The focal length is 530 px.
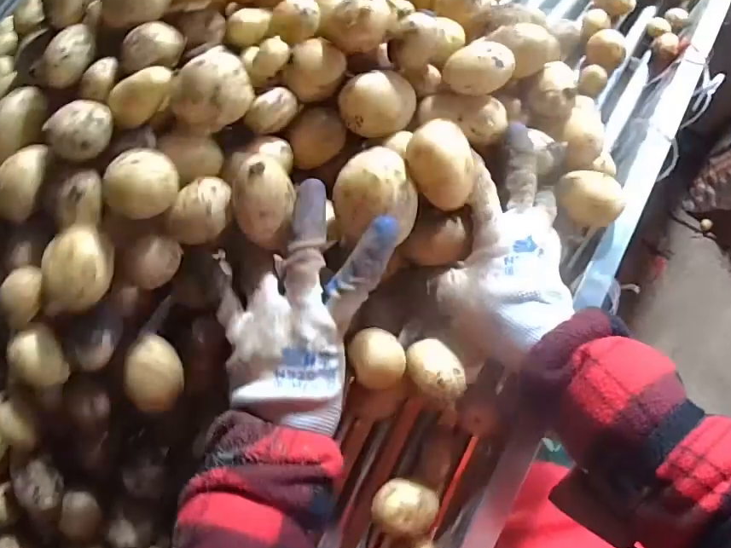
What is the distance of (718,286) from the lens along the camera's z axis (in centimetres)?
128.5

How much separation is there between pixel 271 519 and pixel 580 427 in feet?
0.667

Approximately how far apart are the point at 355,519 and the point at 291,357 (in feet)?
0.551

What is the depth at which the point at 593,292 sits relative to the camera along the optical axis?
0.389 meters

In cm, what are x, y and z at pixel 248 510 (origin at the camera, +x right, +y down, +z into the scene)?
(-7.9, 13.5, 29.1)

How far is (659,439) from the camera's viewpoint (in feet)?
0.882

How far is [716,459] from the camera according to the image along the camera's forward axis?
234 mm

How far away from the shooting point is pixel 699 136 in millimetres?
1325

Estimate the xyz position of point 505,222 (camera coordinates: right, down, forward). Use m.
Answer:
(0.097, -0.037, 0.362)

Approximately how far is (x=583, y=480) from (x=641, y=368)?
0.288 feet

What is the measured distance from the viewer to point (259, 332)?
0.334m

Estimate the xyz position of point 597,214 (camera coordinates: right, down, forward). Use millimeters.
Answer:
(182, -52, 391)

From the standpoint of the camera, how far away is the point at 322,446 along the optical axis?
32.8cm

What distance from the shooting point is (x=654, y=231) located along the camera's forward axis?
1346 mm

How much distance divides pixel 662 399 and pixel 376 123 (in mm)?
269

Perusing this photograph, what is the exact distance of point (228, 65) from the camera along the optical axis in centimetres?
31.6
